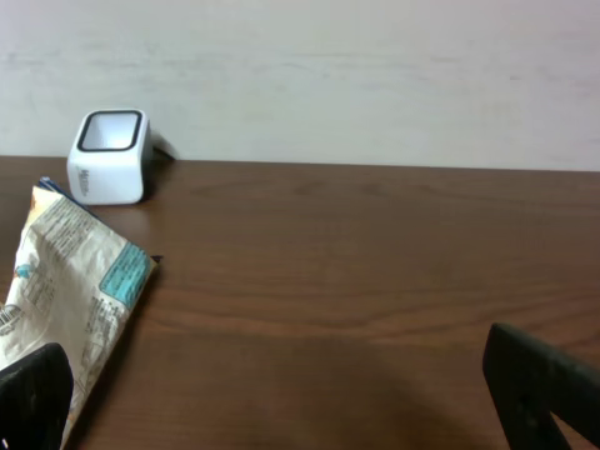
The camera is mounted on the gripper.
| line length the surface at (373, 179) to the surface at (281, 386) | 14 inches. |
| the surface at (281, 386) distance from viewpoint | 11 inches. |
| measured depth of the surface at (178, 294) | 14 inches. |
| the surface at (405, 191)/the surface at (569, 404) closer to camera | The surface at (569, 404). |
| the surface at (131, 368) observed depth | 11 inches. |
| viewer distance to the surface at (424, 375) | 12 inches. |
